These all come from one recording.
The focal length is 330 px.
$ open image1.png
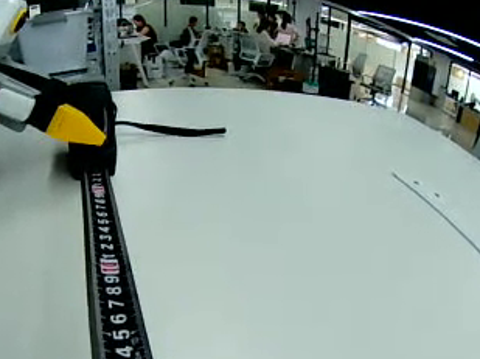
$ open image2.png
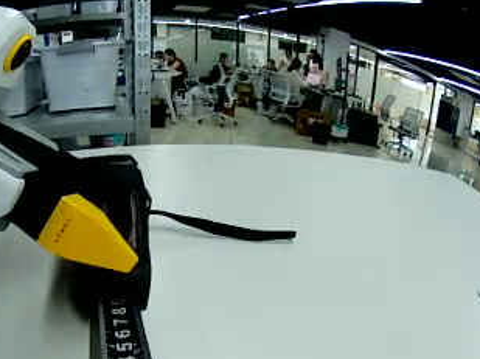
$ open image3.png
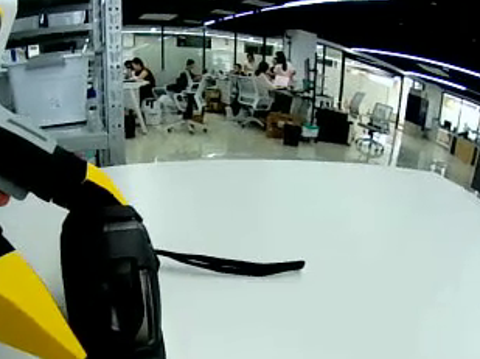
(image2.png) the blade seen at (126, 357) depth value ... 11.8 cm
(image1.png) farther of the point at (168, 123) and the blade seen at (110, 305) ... The point at (168, 123)
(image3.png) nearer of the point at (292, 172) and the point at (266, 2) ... The point at (292, 172)
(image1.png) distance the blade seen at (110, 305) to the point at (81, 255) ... 5.8 cm
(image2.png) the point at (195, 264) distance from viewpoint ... 24.5 cm
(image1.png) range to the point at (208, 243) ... 21.9 cm
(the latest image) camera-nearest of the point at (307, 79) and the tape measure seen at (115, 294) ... The tape measure seen at (115, 294)
